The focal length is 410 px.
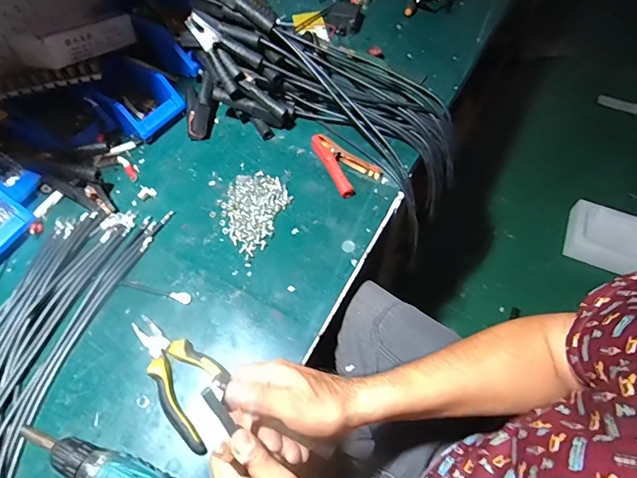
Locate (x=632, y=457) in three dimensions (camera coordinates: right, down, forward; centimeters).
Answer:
(17.0, 11.8, 22.4)

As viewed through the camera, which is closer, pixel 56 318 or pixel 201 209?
pixel 56 318

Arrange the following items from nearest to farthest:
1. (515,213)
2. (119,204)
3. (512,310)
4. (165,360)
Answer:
(165,360), (119,204), (512,310), (515,213)

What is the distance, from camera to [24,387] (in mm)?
545

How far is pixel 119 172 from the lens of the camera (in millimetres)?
731

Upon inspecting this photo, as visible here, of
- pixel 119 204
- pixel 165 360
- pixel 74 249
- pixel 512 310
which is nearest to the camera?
pixel 165 360

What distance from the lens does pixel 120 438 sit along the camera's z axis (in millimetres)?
515

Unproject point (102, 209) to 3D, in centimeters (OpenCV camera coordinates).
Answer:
(-36.4, -4.9, 67.5)

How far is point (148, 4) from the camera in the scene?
2.897 feet

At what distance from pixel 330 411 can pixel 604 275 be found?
1514 mm

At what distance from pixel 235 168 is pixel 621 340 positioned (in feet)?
2.012

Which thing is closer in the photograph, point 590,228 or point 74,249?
point 74,249

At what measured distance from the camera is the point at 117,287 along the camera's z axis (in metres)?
0.613

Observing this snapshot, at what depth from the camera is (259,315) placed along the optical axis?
1.963 feet

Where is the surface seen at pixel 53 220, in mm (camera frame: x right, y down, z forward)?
(-451, -32, 678)

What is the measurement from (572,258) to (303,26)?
125.7 centimetres

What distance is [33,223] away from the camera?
0.652 meters

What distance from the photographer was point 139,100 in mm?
828

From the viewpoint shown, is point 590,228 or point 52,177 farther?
point 590,228

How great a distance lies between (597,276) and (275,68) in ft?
4.495

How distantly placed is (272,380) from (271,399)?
2.0cm

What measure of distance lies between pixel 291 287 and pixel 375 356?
6.30 inches

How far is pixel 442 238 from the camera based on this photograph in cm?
142.6
